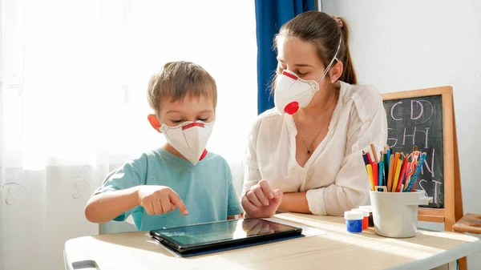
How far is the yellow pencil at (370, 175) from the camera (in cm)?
83.5
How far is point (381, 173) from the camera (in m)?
0.816
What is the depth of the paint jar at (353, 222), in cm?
83.8
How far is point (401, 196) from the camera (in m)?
0.801
